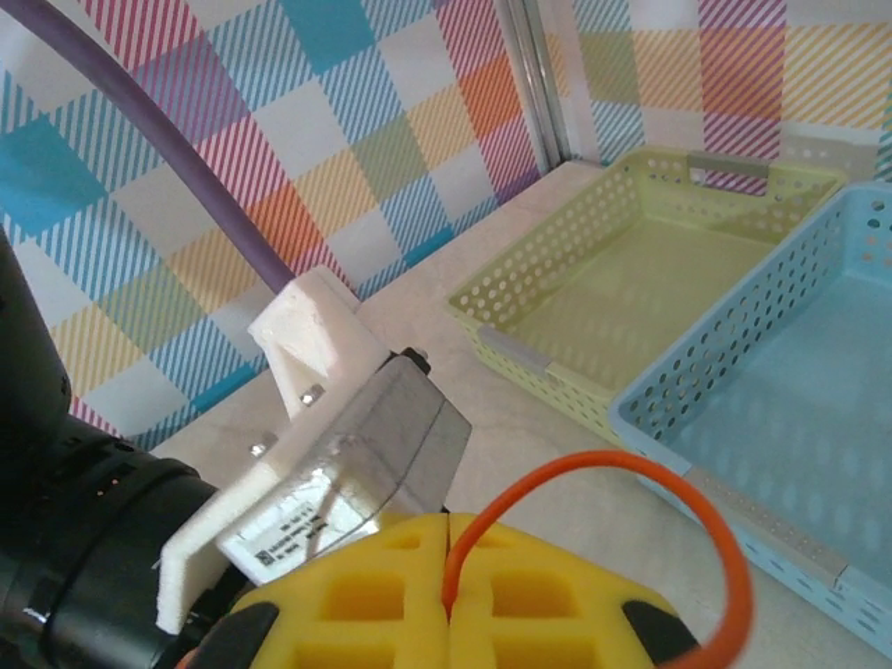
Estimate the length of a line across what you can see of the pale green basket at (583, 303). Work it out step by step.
Actual size ≈ 29.1 cm
Edge pixels: (521, 386), (721, 155)
Size in pixels = √((721 - 521)² + (386 - 155)²) = 306 px
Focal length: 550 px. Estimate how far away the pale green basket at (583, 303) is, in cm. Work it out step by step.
Distance from the camera = focal length × actual size / size in pixels = 550 × 29.1 / 306 = 52.3 cm
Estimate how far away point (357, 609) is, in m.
0.07
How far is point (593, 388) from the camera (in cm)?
36.9
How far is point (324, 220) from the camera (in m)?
0.71
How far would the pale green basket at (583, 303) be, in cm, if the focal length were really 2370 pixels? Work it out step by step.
Distance from the camera = focal length × actual size / size in pixels = 2370 × 29.1 / 306 = 225.4 cm
